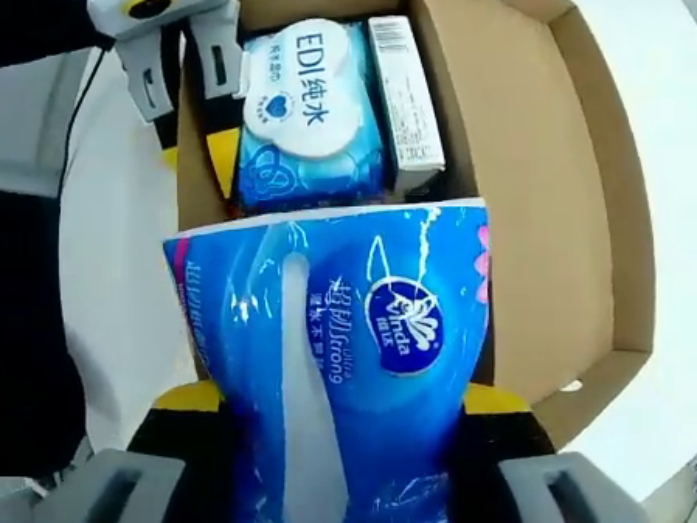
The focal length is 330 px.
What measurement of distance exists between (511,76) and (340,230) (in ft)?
0.60

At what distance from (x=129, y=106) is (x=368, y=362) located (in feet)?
1.11

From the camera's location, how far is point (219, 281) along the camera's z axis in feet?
0.26

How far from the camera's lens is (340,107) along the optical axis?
0.18 m

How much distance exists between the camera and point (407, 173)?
0.18 m

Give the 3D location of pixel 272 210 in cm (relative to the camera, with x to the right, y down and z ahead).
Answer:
(-4.9, -3.3, 20.4)

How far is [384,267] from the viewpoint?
0.244 feet

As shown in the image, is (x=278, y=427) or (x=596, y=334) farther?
(x=596, y=334)

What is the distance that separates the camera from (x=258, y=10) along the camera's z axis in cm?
17.2

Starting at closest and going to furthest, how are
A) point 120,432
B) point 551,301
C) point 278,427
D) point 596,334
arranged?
point 278,427 → point 551,301 → point 596,334 → point 120,432

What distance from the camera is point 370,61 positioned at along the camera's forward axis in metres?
0.19

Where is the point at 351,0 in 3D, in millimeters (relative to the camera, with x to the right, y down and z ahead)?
(5, -180, 174)

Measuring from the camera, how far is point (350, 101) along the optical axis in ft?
0.59

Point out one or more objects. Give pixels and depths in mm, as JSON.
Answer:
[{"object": "blue tissue pack", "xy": [329, 354], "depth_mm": 73}, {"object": "open cardboard box", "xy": [584, 169], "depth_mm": 190}]

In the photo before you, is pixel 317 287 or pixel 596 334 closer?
pixel 317 287

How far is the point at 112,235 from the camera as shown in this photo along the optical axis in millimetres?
245

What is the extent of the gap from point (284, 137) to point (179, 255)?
0.396ft

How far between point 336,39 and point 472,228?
0.588ft
